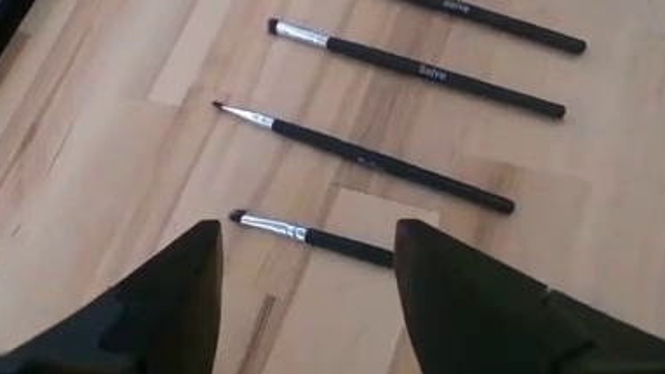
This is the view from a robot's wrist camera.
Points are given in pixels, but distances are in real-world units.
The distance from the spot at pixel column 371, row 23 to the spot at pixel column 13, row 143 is 0.210 m.
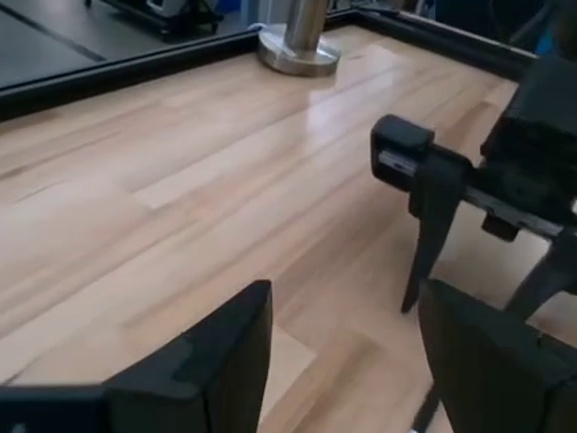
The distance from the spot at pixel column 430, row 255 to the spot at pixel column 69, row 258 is 0.197 m.
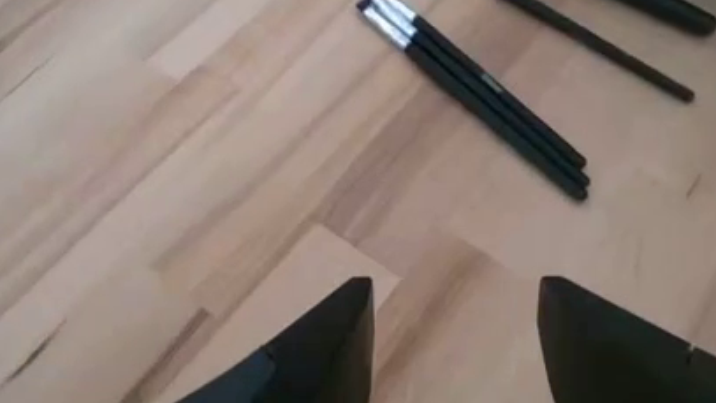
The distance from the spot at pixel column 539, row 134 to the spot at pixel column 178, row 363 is 0.163 m.
